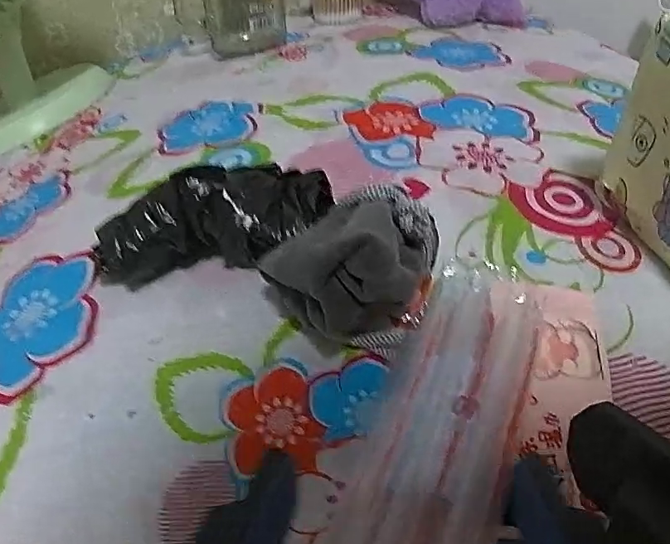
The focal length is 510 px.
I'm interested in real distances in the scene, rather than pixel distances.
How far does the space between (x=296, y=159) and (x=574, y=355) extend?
185 mm

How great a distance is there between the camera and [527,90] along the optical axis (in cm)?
33.2

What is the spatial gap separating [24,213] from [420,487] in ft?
0.974

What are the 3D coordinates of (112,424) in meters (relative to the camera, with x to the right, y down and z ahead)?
(-0.079, 0.050, 0.161)

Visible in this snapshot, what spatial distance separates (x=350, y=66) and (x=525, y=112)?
0.503 feet

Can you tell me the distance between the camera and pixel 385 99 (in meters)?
0.331

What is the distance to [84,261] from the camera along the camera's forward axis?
0.771ft

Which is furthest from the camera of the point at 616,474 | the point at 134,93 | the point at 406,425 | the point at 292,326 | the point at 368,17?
the point at 368,17

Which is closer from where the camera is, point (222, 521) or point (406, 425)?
point (222, 521)

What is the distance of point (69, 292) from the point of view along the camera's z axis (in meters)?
0.219

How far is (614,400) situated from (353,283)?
0.304 ft

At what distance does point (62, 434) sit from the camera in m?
0.159

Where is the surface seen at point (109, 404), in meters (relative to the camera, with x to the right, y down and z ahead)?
(-0.082, 0.045, 0.167)

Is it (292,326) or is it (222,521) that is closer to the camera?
(222,521)

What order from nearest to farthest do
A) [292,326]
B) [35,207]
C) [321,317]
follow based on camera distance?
1. [321,317]
2. [292,326]
3. [35,207]

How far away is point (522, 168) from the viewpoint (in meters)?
0.250

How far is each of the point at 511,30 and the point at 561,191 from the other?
318 millimetres

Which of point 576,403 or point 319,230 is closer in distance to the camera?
point 576,403

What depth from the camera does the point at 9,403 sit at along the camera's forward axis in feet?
0.567

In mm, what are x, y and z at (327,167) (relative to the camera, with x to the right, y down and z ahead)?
(-4, -56, 267)

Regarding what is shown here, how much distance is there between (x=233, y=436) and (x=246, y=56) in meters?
0.392

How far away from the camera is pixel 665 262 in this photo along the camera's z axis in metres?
0.183

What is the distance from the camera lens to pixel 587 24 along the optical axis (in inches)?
26.18
